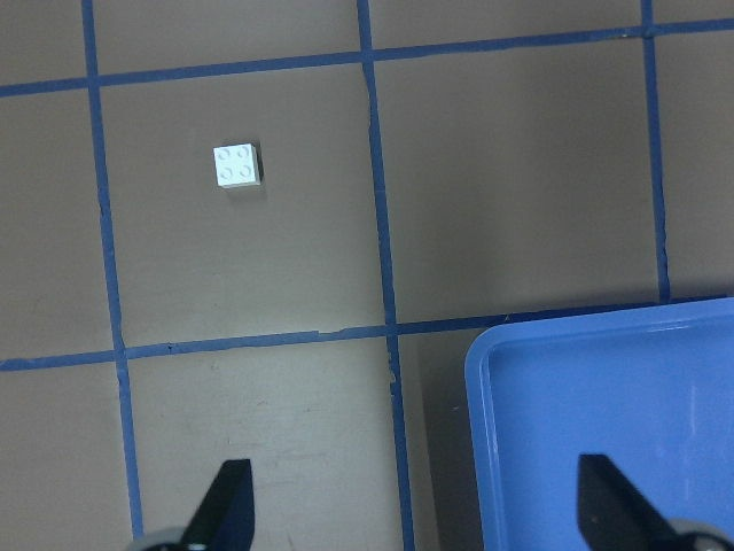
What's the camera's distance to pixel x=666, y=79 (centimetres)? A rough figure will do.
About 46cm
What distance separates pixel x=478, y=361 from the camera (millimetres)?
About 431mm
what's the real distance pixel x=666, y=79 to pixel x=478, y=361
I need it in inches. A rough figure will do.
About 12in
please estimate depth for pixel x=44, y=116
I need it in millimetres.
About 464mm
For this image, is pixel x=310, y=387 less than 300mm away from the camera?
No
